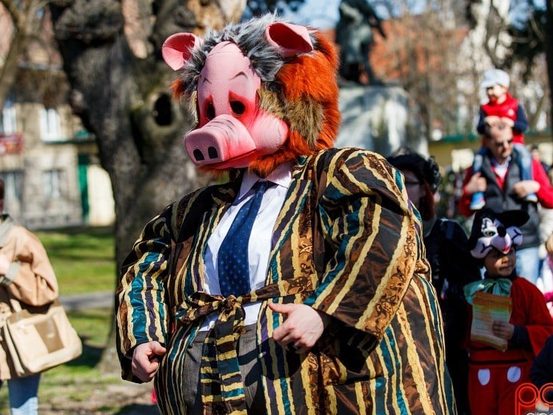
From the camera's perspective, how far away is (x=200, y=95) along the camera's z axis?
315cm

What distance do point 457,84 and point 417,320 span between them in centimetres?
3721

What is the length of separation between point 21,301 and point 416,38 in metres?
28.8

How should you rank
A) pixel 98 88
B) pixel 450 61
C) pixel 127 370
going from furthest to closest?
pixel 450 61 → pixel 98 88 → pixel 127 370

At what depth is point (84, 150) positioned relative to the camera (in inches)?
1564

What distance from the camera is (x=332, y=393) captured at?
2727 millimetres

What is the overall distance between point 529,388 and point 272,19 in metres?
2.18

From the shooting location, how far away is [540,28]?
55.8 ft

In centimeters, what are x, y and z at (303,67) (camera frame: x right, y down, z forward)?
(9, -48, 305)

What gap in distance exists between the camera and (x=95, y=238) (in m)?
26.7

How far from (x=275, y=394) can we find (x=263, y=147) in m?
0.82

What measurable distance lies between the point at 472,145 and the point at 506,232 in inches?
1074

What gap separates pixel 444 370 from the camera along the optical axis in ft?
9.80

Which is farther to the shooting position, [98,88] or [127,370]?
[98,88]

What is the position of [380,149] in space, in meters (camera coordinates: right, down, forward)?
(1.73, -0.96, 14.74)

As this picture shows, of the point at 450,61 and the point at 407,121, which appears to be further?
the point at 450,61

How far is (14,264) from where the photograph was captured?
4920mm

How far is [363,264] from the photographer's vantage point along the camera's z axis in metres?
2.68

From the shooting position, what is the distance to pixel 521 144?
613 cm

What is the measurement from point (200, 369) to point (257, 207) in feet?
1.87

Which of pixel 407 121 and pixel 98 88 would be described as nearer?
pixel 98 88

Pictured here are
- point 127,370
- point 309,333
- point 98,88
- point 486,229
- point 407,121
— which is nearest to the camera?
point 309,333

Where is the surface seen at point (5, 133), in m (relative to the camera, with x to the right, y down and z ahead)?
(-12.04, -3.27, 39.69)
